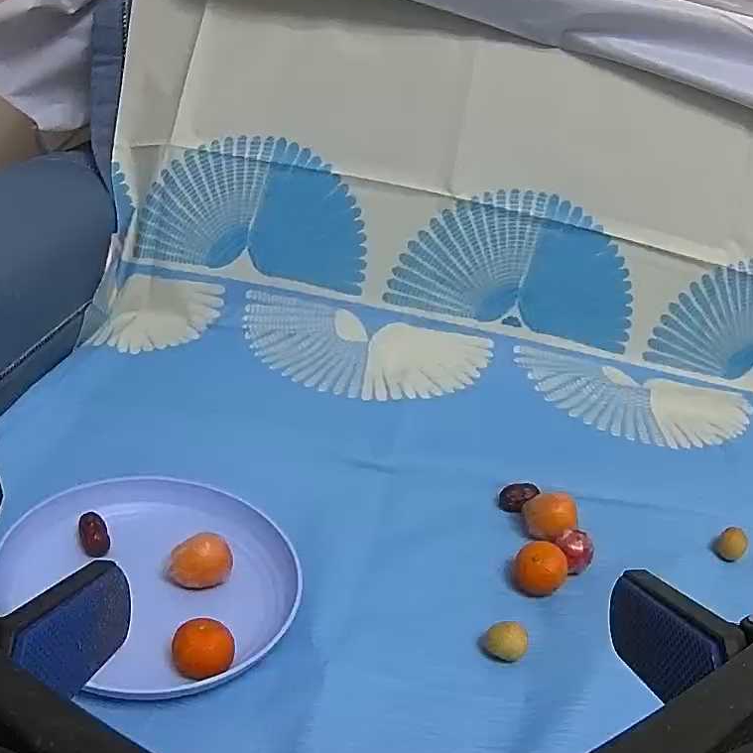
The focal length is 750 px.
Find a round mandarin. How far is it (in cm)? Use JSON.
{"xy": [203, 558], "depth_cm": 45.4}
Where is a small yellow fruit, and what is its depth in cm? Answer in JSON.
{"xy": [506, 643], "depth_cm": 43.1}
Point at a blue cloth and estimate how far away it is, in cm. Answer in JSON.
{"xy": [379, 679], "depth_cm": 41.3}
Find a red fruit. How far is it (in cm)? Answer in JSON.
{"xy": [577, 549], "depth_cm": 50.3}
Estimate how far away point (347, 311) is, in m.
0.815
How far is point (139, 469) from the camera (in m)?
0.569
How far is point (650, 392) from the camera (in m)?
0.766
